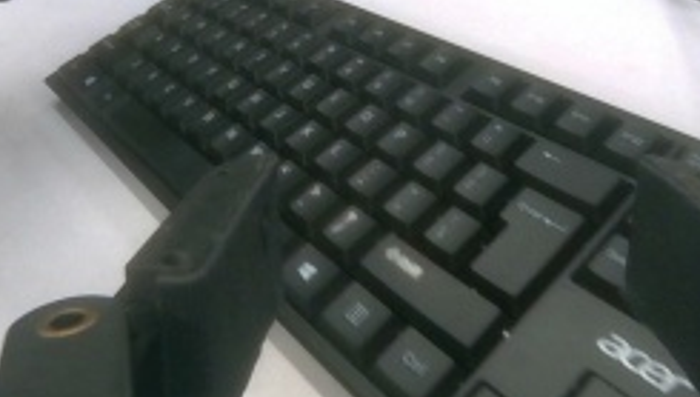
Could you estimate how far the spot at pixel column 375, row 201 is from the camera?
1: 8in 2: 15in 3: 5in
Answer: 1
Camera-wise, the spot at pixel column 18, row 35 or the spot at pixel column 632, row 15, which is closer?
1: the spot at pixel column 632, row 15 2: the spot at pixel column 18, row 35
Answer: 1
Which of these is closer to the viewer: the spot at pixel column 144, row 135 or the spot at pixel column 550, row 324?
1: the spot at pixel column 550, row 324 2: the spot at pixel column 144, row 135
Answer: 1
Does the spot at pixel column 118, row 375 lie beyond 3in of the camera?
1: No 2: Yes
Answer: 1
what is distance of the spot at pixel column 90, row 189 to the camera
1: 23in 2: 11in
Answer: 2
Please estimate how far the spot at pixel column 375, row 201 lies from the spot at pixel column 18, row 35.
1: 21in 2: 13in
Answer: 2
